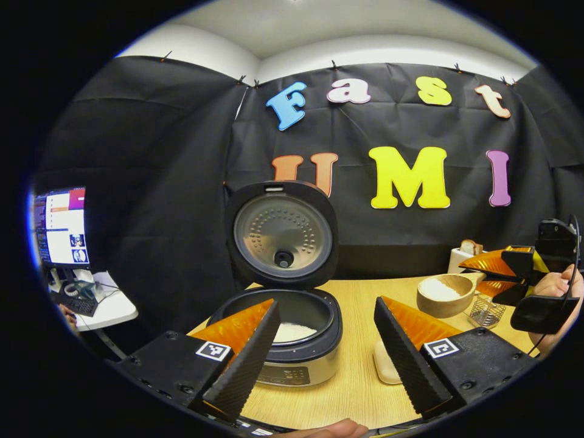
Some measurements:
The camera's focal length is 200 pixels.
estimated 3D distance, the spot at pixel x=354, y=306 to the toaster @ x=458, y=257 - 0.438 m
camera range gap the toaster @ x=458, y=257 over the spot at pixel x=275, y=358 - 0.321 m
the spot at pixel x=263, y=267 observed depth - 0.389 m
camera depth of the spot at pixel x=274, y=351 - 0.185 m
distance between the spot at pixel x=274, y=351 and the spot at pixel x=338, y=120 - 0.962 m
